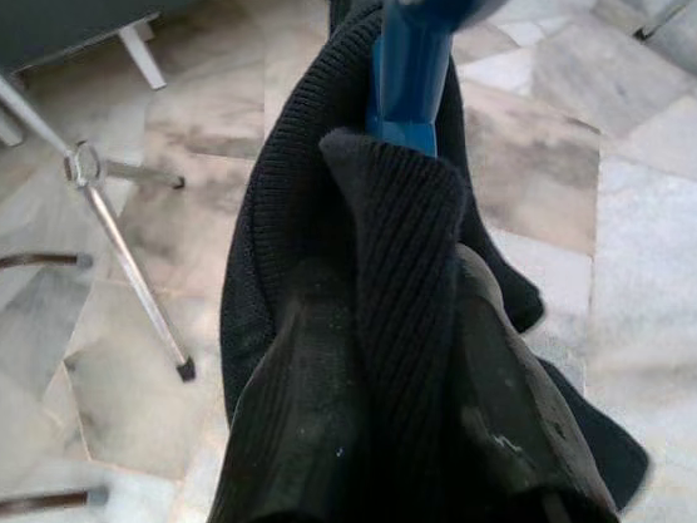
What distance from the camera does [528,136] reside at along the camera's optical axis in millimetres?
958

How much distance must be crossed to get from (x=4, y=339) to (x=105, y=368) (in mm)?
237

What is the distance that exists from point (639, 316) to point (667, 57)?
582 mm

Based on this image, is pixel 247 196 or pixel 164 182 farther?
pixel 164 182

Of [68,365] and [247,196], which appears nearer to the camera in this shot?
[247,196]

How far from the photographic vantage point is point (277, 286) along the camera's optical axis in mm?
96

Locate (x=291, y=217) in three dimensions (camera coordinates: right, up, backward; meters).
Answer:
(-0.011, 0.008, -0.097)

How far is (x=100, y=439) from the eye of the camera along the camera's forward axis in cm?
80.2

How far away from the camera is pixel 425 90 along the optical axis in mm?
70

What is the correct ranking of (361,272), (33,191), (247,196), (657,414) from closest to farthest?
(361,272)
(247,196)
(657,414)
(33,191)

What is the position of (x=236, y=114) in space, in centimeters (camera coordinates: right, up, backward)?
(-25.1, 32.7, -112.3)

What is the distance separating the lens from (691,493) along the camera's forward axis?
2.091 feet

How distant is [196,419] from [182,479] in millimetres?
86

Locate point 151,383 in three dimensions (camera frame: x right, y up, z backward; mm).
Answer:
(-323, -199, -834)

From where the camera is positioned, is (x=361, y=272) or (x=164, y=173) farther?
(x=164, y=173)

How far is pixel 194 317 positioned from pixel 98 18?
2.097ft

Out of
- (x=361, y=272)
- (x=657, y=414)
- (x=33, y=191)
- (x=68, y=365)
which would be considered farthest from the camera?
(x=33, y=191)

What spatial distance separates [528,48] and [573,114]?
0.218 meters

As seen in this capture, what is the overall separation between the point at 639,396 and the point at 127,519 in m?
0.741

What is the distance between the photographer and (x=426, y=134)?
0.258 feet

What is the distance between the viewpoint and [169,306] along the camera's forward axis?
89.7cm

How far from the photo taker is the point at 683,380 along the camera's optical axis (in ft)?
2.303

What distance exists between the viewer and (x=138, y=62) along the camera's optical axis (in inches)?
46.23
